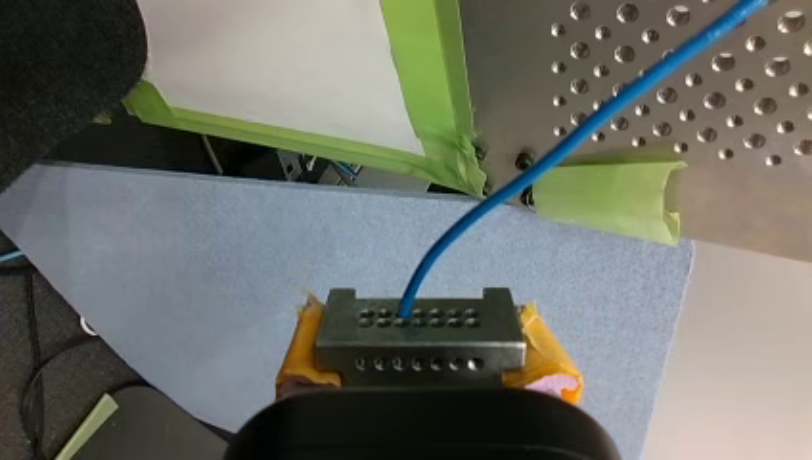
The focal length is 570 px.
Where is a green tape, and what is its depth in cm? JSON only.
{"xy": [602, 196], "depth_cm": 32.1}
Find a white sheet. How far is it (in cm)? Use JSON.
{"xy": [280, 62], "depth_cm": 37.0}
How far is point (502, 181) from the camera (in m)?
0.363
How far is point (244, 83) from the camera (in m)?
0.408
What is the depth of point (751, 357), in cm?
40.4
